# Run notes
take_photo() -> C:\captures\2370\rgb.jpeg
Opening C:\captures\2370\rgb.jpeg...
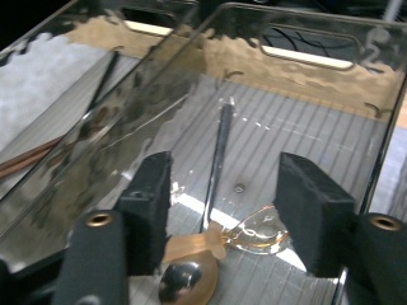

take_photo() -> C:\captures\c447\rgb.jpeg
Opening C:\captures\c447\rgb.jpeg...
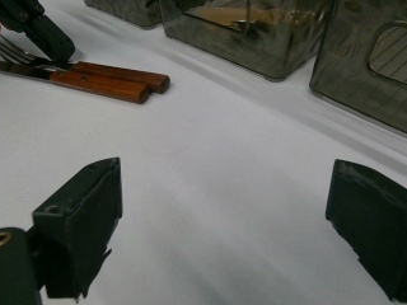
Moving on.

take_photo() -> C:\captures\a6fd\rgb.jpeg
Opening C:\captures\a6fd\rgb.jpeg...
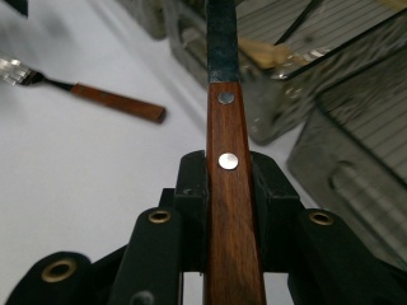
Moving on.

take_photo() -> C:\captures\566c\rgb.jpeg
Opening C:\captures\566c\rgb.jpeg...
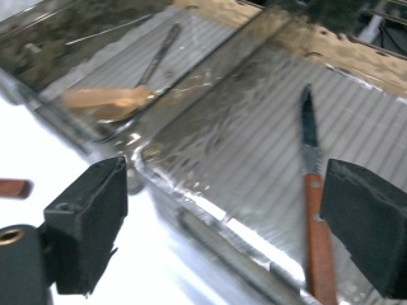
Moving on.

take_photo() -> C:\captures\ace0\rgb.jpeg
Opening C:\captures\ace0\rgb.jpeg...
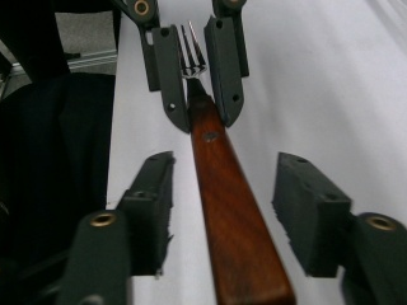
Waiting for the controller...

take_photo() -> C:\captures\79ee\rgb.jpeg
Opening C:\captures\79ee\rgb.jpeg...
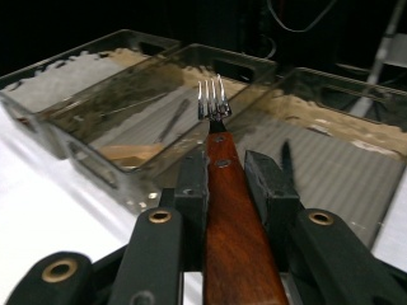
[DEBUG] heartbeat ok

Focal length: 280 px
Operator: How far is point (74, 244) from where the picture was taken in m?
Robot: Approx. 0.271 m.
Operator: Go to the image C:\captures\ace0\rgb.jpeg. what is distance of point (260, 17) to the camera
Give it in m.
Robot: Approx. 0.251 m.
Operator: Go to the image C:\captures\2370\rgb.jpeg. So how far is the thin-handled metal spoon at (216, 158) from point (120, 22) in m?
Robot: Approx. 0.220 m.
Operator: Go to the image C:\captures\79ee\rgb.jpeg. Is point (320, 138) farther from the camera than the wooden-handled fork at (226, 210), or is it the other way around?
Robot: Point (320, 138).
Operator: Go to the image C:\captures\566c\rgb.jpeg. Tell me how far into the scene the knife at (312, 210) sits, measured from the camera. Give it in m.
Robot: Approx. 0.207 m.
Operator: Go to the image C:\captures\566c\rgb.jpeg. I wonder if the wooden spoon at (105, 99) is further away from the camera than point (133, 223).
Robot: Yes.
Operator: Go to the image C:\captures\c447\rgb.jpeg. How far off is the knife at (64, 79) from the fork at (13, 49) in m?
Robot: Approx. 0.112 m.
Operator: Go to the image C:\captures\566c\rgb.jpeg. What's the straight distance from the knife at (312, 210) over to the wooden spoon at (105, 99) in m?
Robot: Approx. 0.209 m.
